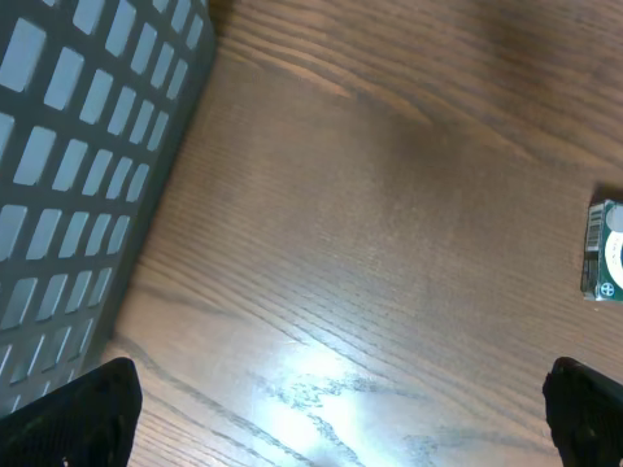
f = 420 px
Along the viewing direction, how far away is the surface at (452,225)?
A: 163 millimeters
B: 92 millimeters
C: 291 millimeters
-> C
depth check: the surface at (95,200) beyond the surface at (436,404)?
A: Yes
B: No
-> B
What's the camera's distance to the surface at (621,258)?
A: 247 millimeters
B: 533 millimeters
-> A
